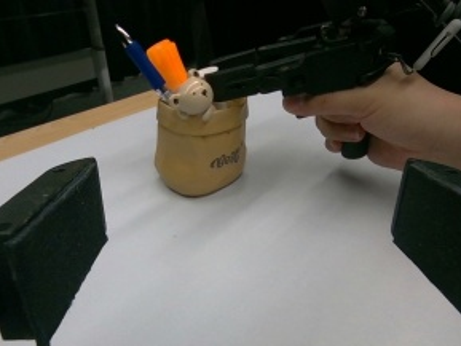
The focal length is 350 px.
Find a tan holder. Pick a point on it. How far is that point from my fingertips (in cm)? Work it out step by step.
Where the fingertips would meet: pixel (254, 197), depth ≈ 11.2 cm
Tan holder: pixel (201, 147), depth ≈ 28.0 cm
Forward = object depth - fingertip depth = 28.0 - 11.2 = 16.8 cm
Right of the fingertips ≈ -2.7 cm
Down from the fingertips ≈ -3.8 cm
Straight-line distance = √(forward² + right² + down²) = √(16.8² + (-2.7)² + (-3.8)²) = 17.4 cm
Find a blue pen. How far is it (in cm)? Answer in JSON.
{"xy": [134, 51], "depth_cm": 26.3}
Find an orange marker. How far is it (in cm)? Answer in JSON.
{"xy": [163, 51], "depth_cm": 27.4}
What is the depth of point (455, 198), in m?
0.077
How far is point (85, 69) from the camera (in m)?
1.741
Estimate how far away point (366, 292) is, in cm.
22.7
